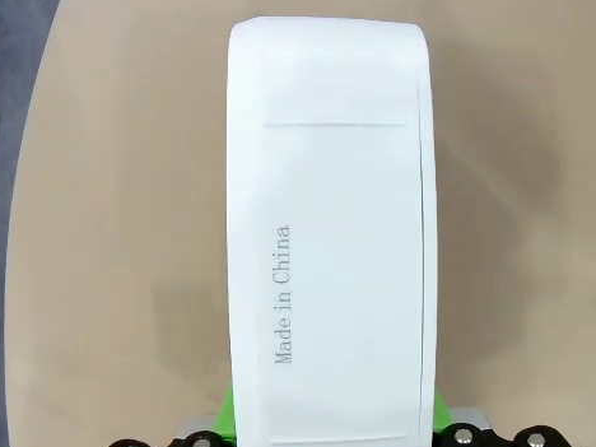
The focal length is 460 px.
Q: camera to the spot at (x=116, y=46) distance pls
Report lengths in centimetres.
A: I'd say 18cm.
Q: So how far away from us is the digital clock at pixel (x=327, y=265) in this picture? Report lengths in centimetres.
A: Around 10cm.
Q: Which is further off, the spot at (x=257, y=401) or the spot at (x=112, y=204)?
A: Probably the spot at (x=112, y=204).
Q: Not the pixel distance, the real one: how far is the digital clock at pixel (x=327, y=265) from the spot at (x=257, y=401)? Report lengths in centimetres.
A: About 4cm, straight-line.
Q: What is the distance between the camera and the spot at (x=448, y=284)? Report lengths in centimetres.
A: Depth: 17cm.
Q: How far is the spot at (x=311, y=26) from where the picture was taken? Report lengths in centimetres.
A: That's 10cm.
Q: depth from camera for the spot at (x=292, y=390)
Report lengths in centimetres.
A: Estimated at 10cm.
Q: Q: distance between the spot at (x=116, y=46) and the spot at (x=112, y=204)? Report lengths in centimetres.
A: Looks like 7cm.
